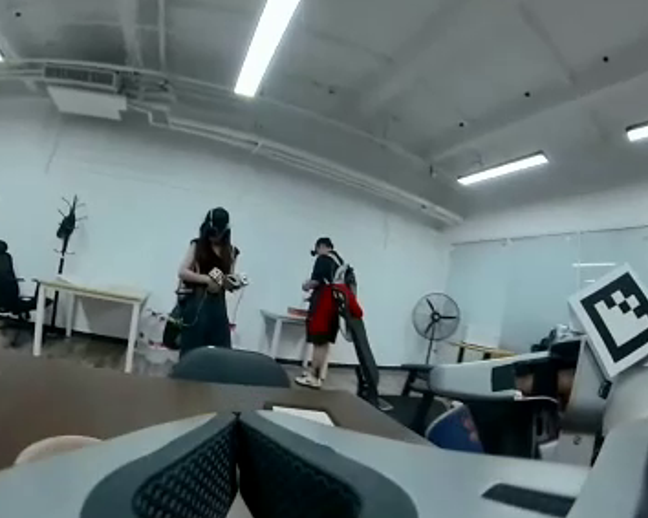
(1) Which of the spot at 130,160 and the spot at 308,97 is at the greater distance from the camera?
Solution: spot at 308,97
(2) Which one is closer to the lens, the spot at 363,116 or the spot at 110,209, in this image?
Solution: spot at 110,209
(3) Out of the spot at 255,222 and the spot at 215,132, which is closer in?
Solution: spot at 215,132
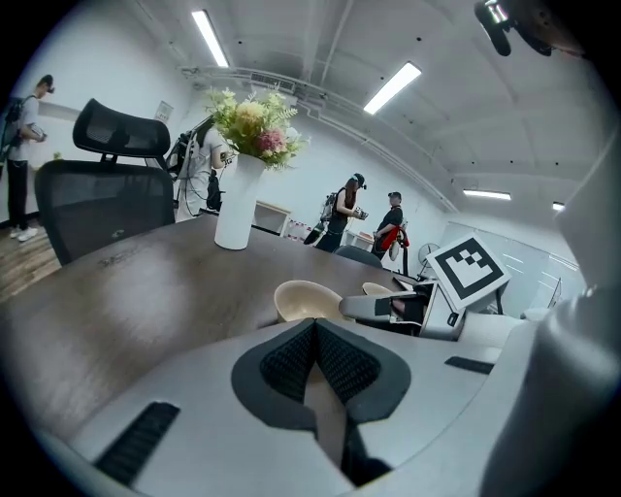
(4) Which of the spot at 215,194 and the spot at 432,196 is at the greater distance from the camera?
Solution: spot at 432,196
(5) Which one is closer to the lens, the spot at 347,313 or the spot at 195,202, in this image?
Solution: spot at 347,313
(6) Out of the spot at 327,121 and the spot at 361,205, which is closer in?
Solution: spot at 327,121
